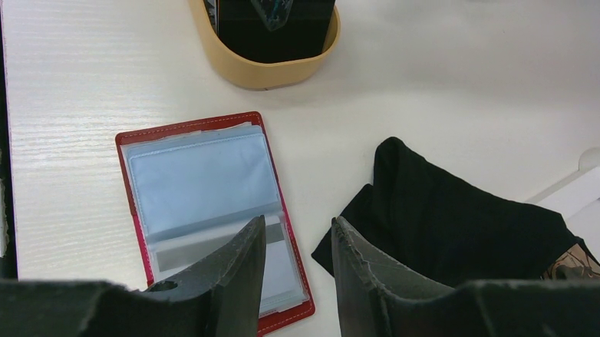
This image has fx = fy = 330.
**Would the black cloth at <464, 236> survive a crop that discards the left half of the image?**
yes

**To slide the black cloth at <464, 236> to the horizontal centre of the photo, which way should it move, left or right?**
left

